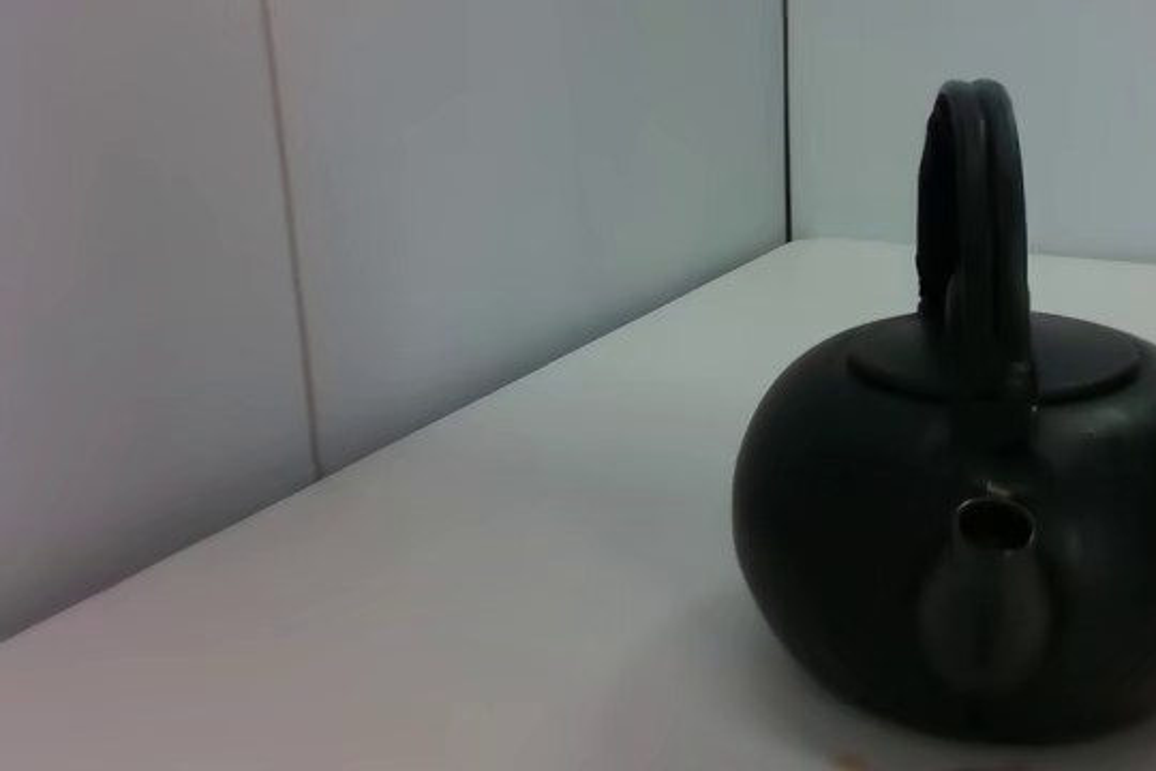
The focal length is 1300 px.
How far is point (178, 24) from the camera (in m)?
0.444
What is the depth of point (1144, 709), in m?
0.309
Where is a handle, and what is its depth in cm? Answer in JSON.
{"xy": [972, 219], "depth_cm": 29.6}
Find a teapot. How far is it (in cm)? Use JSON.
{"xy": [968, 562], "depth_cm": 26.8}
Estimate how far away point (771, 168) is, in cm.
82.7
